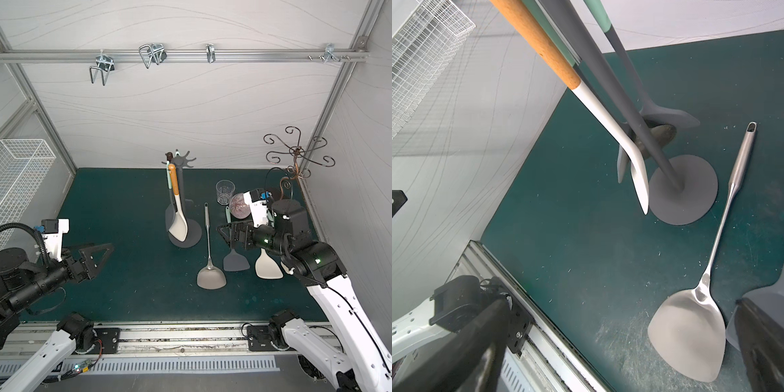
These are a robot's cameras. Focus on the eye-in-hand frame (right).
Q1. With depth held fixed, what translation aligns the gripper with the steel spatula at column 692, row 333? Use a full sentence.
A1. Aiming the tool tip at the steel spatula at column 692, row 333 without moving forward requires 0.105 m right and 0.247 m down.

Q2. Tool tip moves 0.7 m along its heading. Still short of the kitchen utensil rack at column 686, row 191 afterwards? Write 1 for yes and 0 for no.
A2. 0

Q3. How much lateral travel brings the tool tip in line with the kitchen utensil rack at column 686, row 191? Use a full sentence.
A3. The lateral shift required before the jaws line up with the kitchen utensil rack at column 686, row 191 is 0.127 m right.

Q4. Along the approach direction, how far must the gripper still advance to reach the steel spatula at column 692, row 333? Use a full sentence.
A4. The approach depth from the fingertips to the steel spatula at column 692, row 333 is about 0.148 m.

